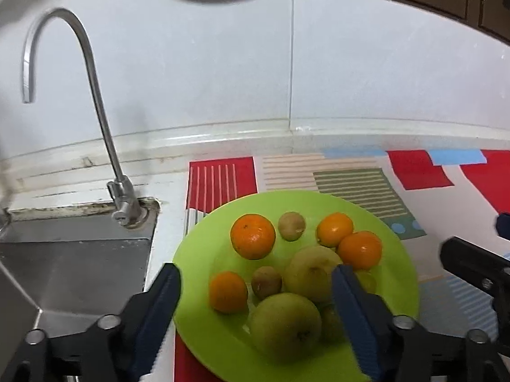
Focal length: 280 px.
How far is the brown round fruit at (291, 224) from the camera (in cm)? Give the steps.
Real size ≈ 2.9 cm
Edge pixels: (291, 211), (291, 241)
Size in the image = 241 - 211 = 30 px
Depth = focal length × real size / size in the image = 280 × 2.9 / 30 = 27.1 cm
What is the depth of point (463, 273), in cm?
10.5
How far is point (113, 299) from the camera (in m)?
0.25
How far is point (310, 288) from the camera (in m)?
0.19
